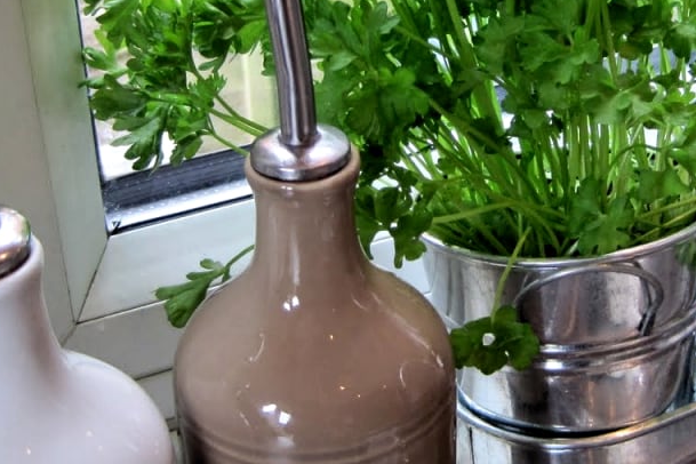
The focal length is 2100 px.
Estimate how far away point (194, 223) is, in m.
1.125
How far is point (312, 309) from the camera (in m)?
0.805
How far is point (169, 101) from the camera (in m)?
0.873
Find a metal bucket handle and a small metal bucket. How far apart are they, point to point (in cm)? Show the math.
Metal bucket handle: at (607, 266), depth ≈ 89.9 cm
Small metal bucket: at (583, 329), depth ≈ 91.5 cm
Offset in the image plane ≈ 3.1 cm
Depth offset = 91.5 - 89.9 = 1.6 cm
Straight-line distance = sqrt(offset in the image plane^2 + depth offset^2) = sqrt(3.1^2 + 1.6^2) = 3.5 cm
